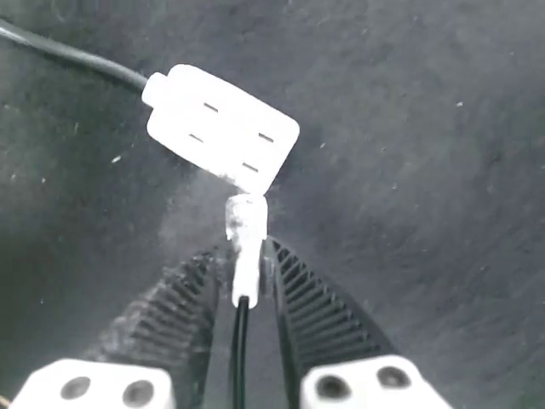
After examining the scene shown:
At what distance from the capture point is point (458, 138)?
154 millimetres

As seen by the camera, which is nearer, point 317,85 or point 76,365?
point 76,365

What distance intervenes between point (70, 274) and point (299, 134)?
0.12 meters

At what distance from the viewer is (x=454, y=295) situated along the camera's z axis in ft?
0.57

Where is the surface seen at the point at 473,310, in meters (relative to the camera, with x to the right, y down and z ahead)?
(0.094, 0.051, 0.178)

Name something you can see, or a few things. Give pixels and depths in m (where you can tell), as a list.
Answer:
- plug [245, 225]
- outlet socket [223, 128]: 0.151 m

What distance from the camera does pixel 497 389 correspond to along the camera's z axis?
0.19 metres

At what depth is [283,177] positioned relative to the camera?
16.0cm

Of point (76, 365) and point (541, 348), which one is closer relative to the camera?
point (76, 365)

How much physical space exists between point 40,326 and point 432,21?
21.4 cm

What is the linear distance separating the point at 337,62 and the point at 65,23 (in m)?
0.10

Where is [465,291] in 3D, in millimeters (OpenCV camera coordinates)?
(89, 42, 175)

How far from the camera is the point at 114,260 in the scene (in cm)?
17.4

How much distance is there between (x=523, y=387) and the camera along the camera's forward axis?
0.625ft

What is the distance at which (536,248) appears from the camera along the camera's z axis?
0.17 metres

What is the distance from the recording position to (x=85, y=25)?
0.466 feet

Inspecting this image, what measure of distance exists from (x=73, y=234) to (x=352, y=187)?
0.402 ft

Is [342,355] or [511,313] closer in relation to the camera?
[342,355]
